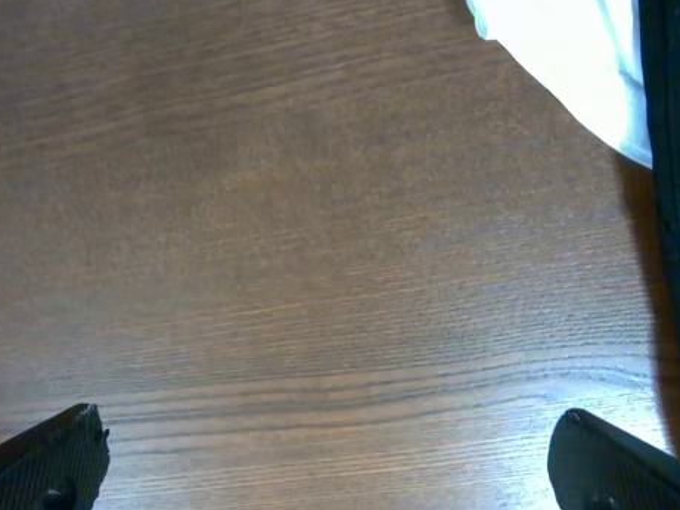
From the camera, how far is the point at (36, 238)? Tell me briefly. From where the picture was taken, the point at (36, 238) is about 26.5 cm away.
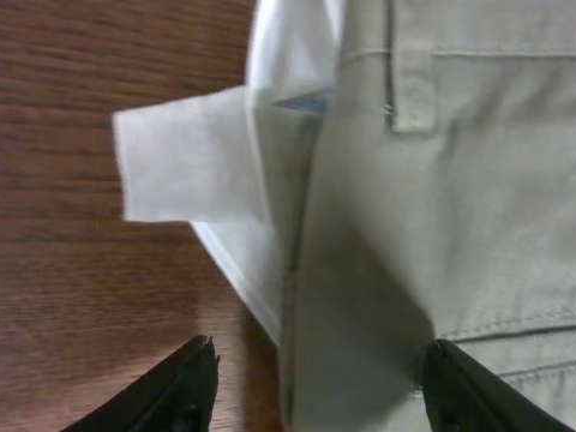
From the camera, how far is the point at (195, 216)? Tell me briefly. From where the picture was taken, the point at (195, 216) is about 10.8 cm away.
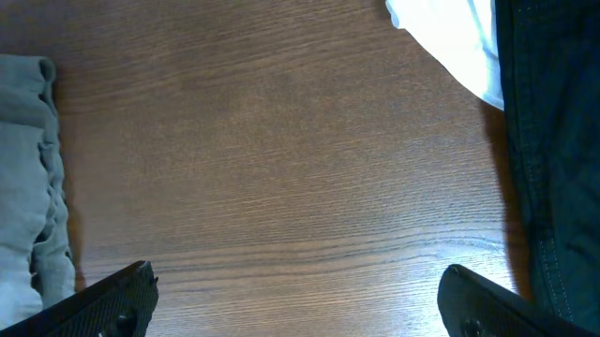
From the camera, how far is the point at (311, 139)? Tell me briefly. From where the picture was taken, the point at (311, 139) is about 24.9 cm away.
